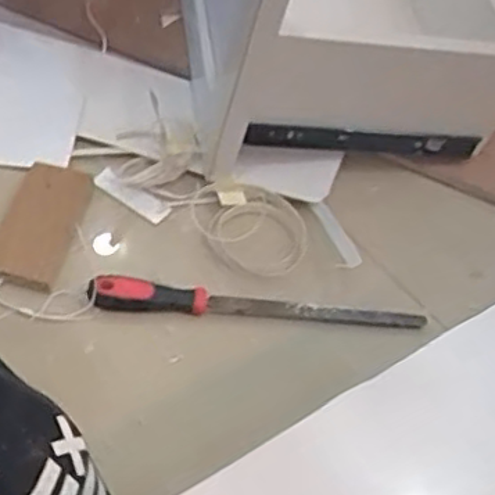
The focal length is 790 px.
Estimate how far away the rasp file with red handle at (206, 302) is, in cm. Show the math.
Endpoints: (86, 294), (422, 315)
Actual size ~ 30.4 cm
Apparent size = sqrt((422 - 86)**2 + (315 - 294)**2) = 337 px
Depth = focal length * actual size / apparent size = 790 * 30.4 / 337 = 71.3 cm
